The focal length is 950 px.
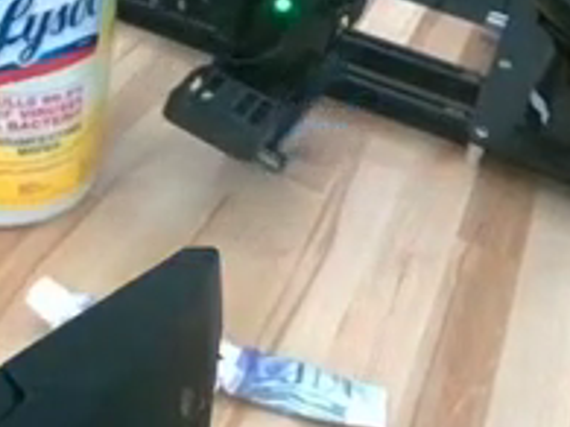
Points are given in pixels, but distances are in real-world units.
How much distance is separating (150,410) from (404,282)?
1.595ft

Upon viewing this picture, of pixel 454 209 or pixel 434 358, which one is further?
pixel 454 209

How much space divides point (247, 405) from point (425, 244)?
170 mm

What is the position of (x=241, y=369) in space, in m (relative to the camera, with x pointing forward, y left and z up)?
(0.470, 0.020, -0.074)

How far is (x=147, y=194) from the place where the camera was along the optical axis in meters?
0.580

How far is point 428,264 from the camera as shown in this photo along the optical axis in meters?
0.575

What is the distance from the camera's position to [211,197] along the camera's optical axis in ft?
1.929

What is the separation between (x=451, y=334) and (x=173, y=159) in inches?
8.13

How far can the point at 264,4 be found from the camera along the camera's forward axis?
50.8cm

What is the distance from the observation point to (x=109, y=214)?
56.1cm

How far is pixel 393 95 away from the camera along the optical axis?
0.684 metres

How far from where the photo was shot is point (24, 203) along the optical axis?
525 millimetres

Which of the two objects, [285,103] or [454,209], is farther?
[454,209]

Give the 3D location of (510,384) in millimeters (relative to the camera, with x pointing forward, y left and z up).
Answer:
(515, -122, -91)

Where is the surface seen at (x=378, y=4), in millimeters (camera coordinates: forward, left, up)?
(815, -83, 184)

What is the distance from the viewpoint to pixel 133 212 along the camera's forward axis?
1.852 feet

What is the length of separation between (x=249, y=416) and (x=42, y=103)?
186 millimetres

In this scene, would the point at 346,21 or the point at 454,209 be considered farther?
the point at 454,209

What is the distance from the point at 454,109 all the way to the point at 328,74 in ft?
0.541

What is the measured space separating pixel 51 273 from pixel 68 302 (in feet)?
0.165

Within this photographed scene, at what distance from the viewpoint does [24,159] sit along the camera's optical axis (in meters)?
0.505
